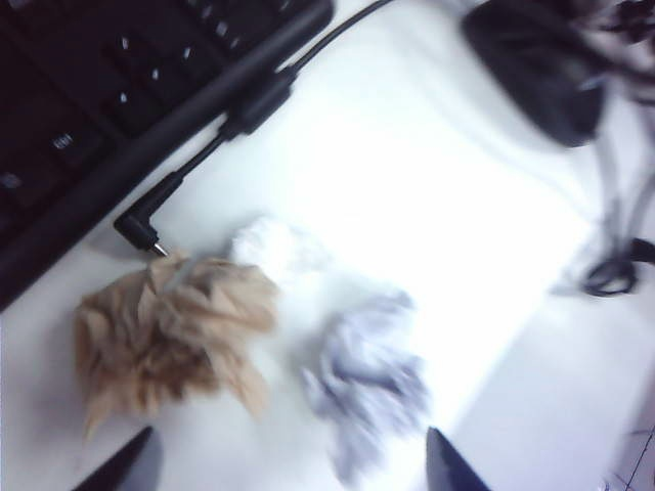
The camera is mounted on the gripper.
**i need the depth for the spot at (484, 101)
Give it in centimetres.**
It's about 28.7 cm away.

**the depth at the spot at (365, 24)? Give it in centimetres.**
It's 27.5 cm away.

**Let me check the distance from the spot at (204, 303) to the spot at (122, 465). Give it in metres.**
roughly 0.094 m

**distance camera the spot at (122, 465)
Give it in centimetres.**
Looks like 8.2 cm.

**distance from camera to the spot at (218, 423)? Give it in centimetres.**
Maybe 19.5 cm.

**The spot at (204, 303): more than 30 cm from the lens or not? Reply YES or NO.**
NO

